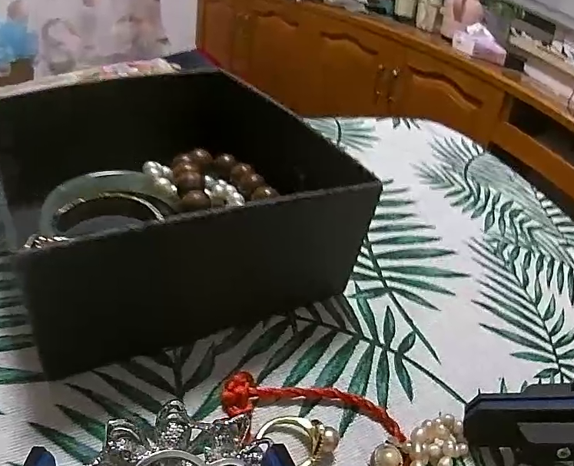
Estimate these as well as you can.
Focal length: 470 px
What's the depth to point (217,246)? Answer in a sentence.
Relative to the camera, point (217,246) sits at a depth of 142 millimeters.
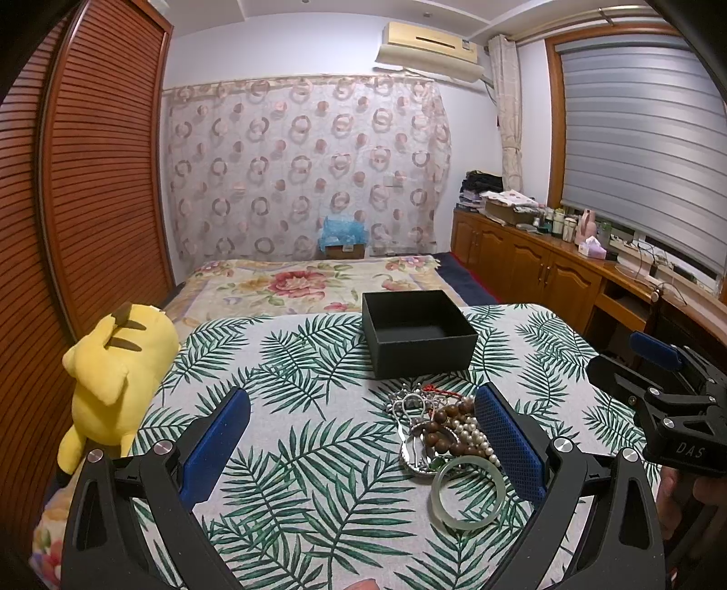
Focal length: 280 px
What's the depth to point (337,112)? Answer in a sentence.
Relative to the camera, point (337,112) sits at a depth of 1739 millimeters.
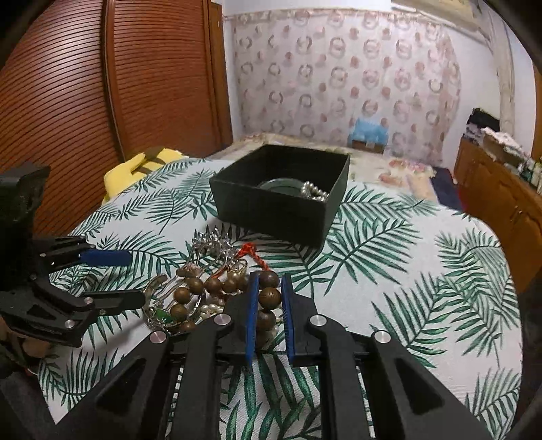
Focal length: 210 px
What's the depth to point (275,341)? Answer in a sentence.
Relative to the camera, point (275,341) sits at a depth of 135 millimeters.
